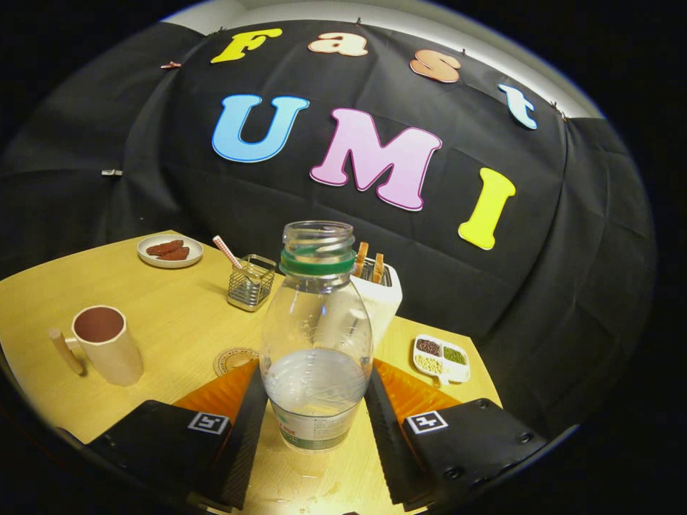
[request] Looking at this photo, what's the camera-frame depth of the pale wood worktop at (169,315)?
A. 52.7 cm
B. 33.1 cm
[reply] B. 33.1 cm
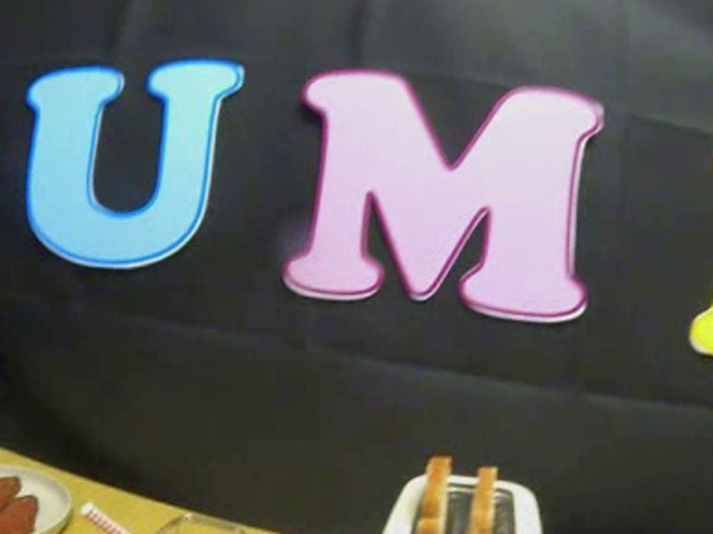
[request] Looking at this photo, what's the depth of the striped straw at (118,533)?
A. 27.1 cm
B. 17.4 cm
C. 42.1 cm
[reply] C. 42.1 cm
